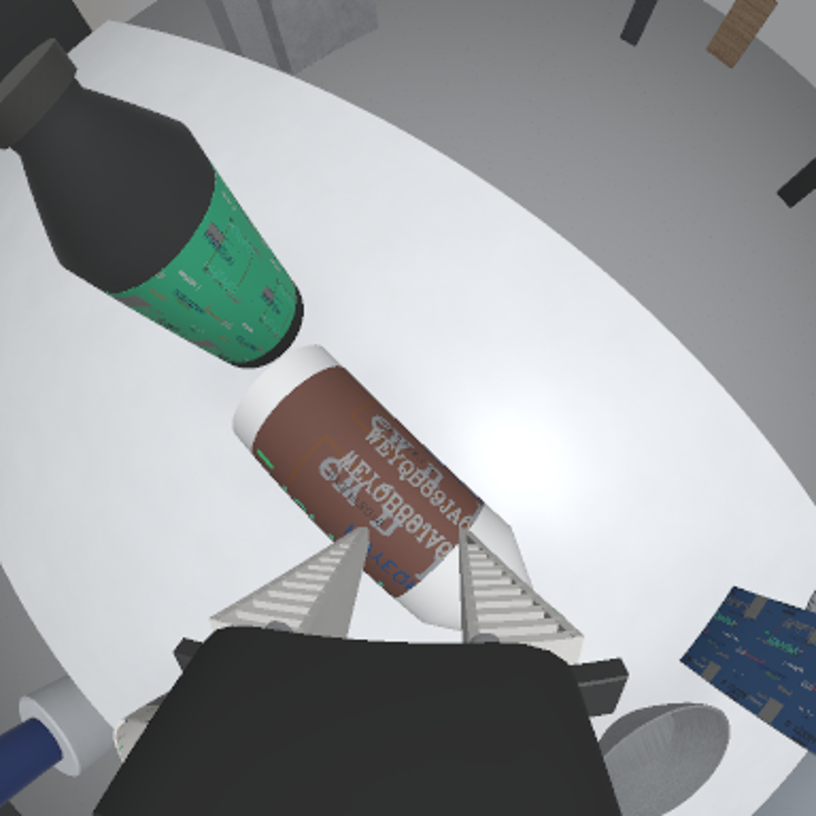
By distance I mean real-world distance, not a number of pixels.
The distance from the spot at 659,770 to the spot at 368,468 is 290 mm.
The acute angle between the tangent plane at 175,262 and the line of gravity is 0°.
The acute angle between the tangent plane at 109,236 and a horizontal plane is 64°.
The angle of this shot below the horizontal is 81°.
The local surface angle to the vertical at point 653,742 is 89°.
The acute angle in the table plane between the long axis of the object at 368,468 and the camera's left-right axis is 44°.
